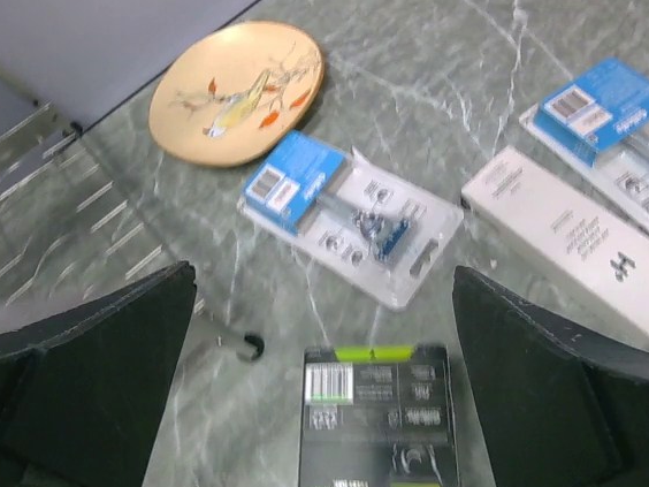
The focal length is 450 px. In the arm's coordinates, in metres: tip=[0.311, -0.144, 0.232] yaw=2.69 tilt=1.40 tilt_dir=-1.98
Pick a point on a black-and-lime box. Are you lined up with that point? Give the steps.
Black-and-lime box: at (379, 415)
Where the gripper would land, going straight down: (396, 371)
Gap right in the image ≈ -0.012 m
Gap up in the image ≈ -0.026 m
Image right, in the arm's axes = (cos(yaw), sin(yaw)) = (cos(2.69), sin(2.69)) = (-0.900, 0.436)
Image up, in the arm's axes = (-sin(yaw), cos(yaw)) = (-0.436, -0.900)
Move = gap right × image right + gap up × image up = -0.012 × (-0.900, 0.436) + (-0.026) × (-0.436, -0.900) = (0.022, 0.018) m
Goal = tip + move = (0.311, -0.144) + (0.022, 0.018) = (0.333, -0.126) m
Distance to move = √(0.022² + 0.018²) = 0.028 m
Lined up (within 0.02 m)? 0.028 ≥ 0.02, so no
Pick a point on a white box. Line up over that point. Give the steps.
White box: at (611, 267)
Where the gripper would land, going straight down: (396, 371)
Gap right in the image ≈ 0.147 m
Gap up in the image ≈ 0.065 m
Image right, in the arm's axes = (cos(yaw), sin(yaw)) = (cos(2.69), sin(2.69)) = (-0.900, 0.436)
Image up, in the arm's axes = (-sin(yaw), cos(yaw)) = (-0.436, -0.900)
Move = gap right × image right + gap up × image up = 0.147 × (-0.900, 0.436) + 0.065 × (-0.436, -0.900) = (-0.161, 0.006) m
Goal = tip + move = (0.311, -0.144) + (-0.161, 0.006) = (0.150, -0.138) m
Distance to move = √((-0.161)² + 0.006²) = 0.161 m
Lined up already (within 0.02 m)? 0.161 ≥ 0.02, so no
